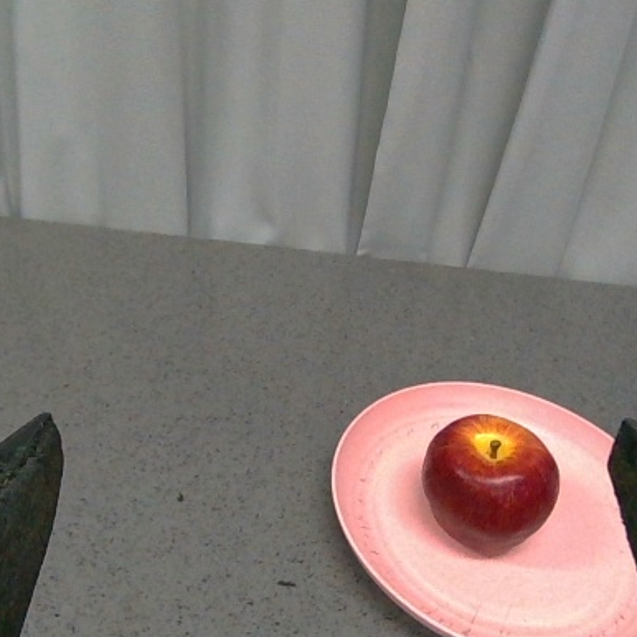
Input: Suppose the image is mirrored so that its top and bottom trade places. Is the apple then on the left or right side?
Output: right
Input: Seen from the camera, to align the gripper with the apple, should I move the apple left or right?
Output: left
